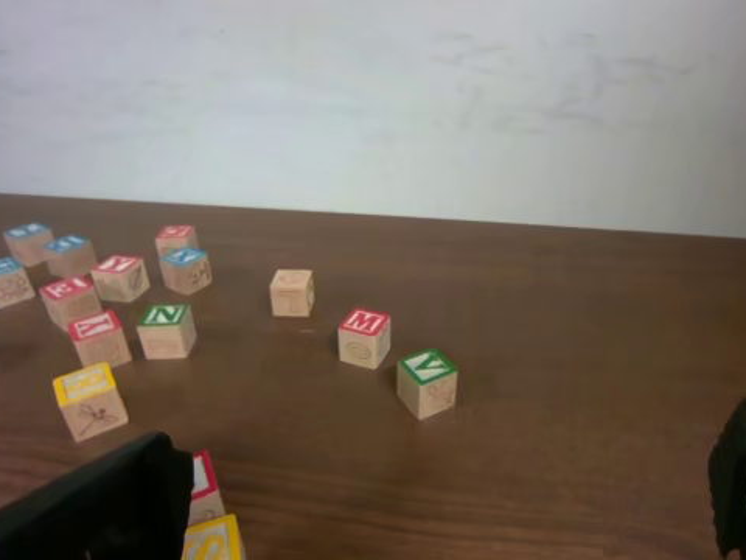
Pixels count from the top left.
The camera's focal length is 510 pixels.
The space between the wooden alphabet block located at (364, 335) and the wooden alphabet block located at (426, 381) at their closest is 32 millimeters.
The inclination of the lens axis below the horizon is 30°.
